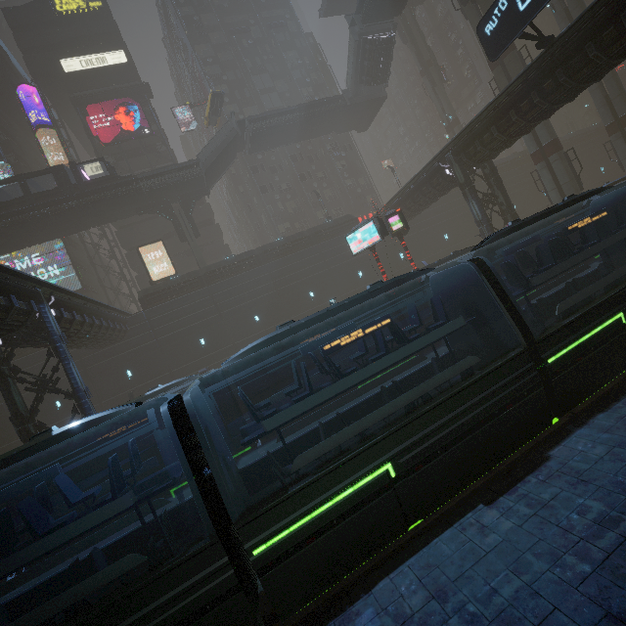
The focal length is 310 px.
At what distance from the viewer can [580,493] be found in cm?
598

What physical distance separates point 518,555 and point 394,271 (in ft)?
105

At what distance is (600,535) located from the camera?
511cm

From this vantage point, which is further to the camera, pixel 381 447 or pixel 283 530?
pixel 381 447

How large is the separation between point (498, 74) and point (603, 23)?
53.8 feet

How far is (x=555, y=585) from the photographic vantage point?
185 inches

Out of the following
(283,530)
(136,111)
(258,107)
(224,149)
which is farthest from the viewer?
(258,107)

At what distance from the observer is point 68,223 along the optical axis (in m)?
30.5

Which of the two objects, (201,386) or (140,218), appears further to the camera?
(140,218)

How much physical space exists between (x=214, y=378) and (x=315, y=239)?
17.5 meters

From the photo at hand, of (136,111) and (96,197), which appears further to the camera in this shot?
(136,111)

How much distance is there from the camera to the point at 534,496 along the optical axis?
20.9 feet

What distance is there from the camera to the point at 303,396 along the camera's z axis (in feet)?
23.1

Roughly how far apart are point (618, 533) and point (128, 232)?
45675mm

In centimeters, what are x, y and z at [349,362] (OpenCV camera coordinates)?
(110, 148, 941)

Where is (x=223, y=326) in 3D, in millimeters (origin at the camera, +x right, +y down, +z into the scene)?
(-8587, 1267, 30031)

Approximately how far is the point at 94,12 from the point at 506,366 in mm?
62232

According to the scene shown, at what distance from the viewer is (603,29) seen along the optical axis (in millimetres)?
13562

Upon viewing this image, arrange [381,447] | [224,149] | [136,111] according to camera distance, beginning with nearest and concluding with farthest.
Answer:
[381,447], [224,149], [136,111]

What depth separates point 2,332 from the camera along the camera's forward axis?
1362 cm

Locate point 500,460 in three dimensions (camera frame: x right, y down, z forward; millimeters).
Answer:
(4659, 3661, 7785)

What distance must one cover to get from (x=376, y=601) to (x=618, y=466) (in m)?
5.40

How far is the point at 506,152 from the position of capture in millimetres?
61406
